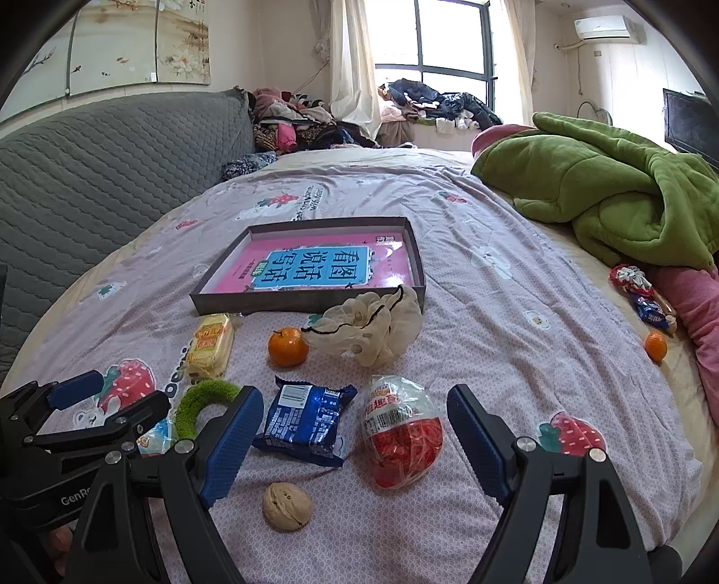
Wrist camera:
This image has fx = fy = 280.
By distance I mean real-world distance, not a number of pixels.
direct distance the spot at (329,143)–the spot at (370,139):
0.53 m
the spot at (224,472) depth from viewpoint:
0.07 m
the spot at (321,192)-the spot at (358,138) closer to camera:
The spot at (321,192)
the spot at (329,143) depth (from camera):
1.72 m
